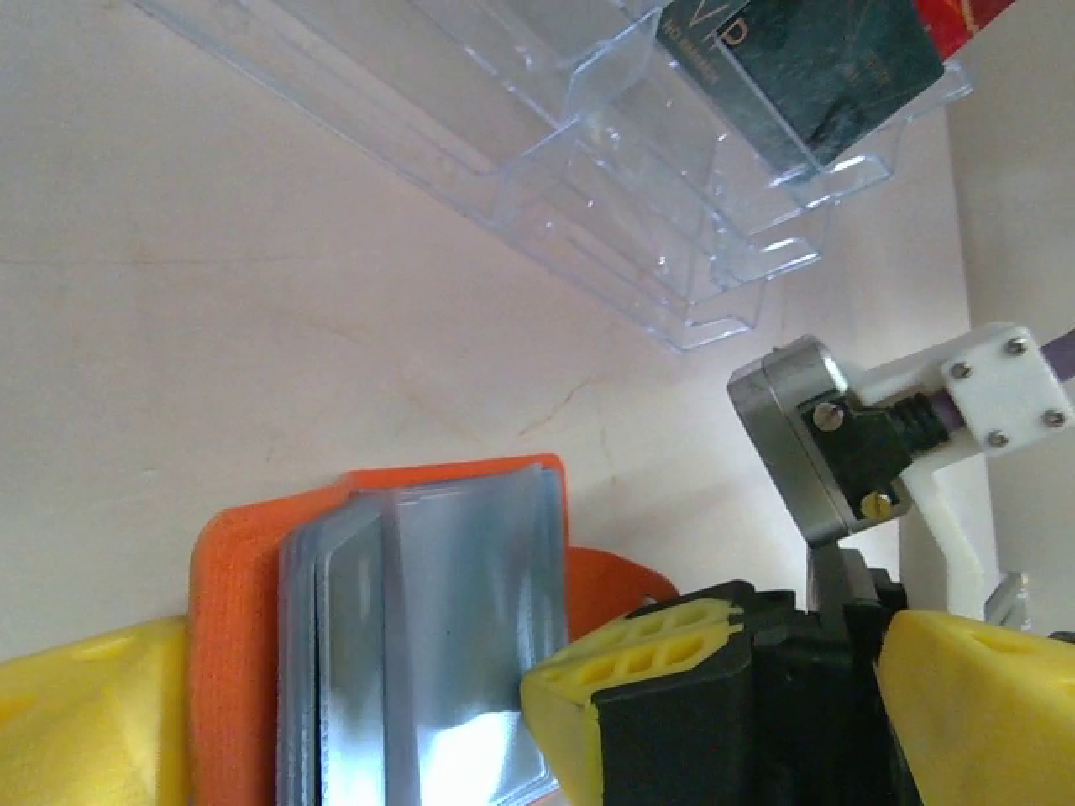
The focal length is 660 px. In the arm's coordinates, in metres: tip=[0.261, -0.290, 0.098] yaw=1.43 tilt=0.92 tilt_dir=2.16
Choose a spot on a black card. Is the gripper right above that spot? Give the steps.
Black card: pixel (807, 68)
Spot straight below the gripper: (348, 596)
Gap right in the picture ~ 0.113 m
Gap up in the picture ~ 0.140 m
Picture right, in the arm's axes = (cos(yaw), sin(yaw)) = (cos(1.43), sin(1.43)) = (0.140, 0.990)
Picture up, in the arm's axes = (-sin(yaw), cos(yaw)) = (-0.990, 0.140)
Move = gap right * picture right + gap up * picture up = 0.113 * (0.140, 0.990) + 0.140 * (-0.990, 0.140) = (-0.123, 0.131) m
Target = tip + move = (0.261, -0.290) + (-0.123, 0.131) = (0.138, -0.159) m
Length of the move = sqrt((-0.123)**2 + 0.131**2) = 0.180 m
Lined up (within 0.02 m)? 0.180 >= 0.02, so no
